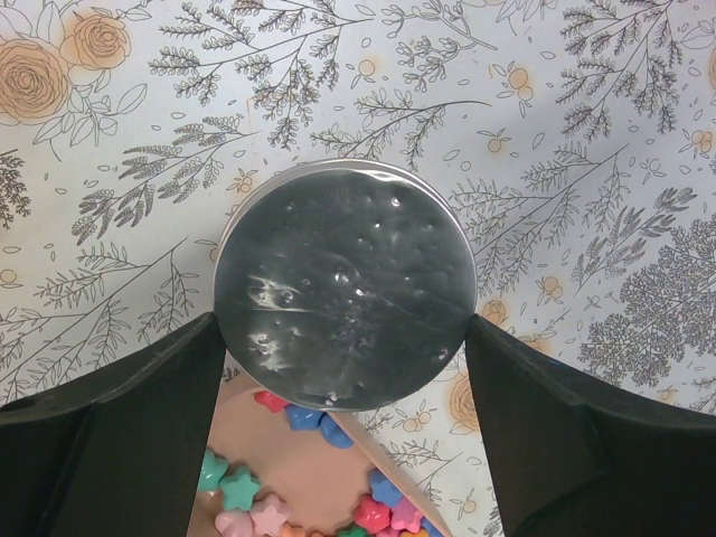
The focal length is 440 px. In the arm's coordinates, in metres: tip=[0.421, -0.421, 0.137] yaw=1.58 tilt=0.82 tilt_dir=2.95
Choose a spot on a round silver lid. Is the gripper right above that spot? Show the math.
Round silver lid: pixel (347, 291)
Where the gripper would land: (345, 325)
Offset right in the image ≈ -0.002 m
Offset up in the image ≈ 0.013 m
Image right, in the arm's axes = (cos(yaw), sin(yaw)) = (cos(1.58), sin(1.58)) = (-0.009, 1.000)
Image up, in the arm's axes = (-sin(yaw), cos(yaw)) = (-1.000, -0.009)
Move = offset right · image right + offset up · image up = -0.002 · (-0.009, 1.000) + 0.013 · (-1.000, -0.009) = (-0.013, -0.002) m
New position = tip + move = (0.421, -0.421) + (-0.013, -0.002) = (0.408, -0.423) m
Length of the move = √((-0.013)² + (-0.002)²) = 0.013 m
Lined up (within 0.02 m)? 0.013 < 0.02, so yes
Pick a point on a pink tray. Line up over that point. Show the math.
Pink tray: pixel (319, 478)
Where the gripper would land: (345, 325)
Offset right in the image ≈ 0.006 m, after correcting for the viewing angle (in raw pixels, the point is left of the landing spot)
Offset up in the image ≈ -0.117 m
Image right, in the arm's axes = (cos(yaw), sin(yaw)) = (cos(1.58), sin(1.58)) = (-0.009, 1.000)
Image up, in the arm's axes = (-sin(yaw), cos(yaw)) = (-1.000, -0.009)
Move = offset right · image right + offset up · image up = 0.006 · (-0.009, 1.000) + (-0.117) · (-1.000, -0.009) = (0.117, 0.007) m
New position = tip + move = (0.421, -0.421) + (0.117, 0.007) = (0.538, -0.414) m
Length of the move = √(0.117² + 0.007²) = 0.117 m
Lined up before the move (within 0.02 m)? 0.117 ≥ 0.02, so no
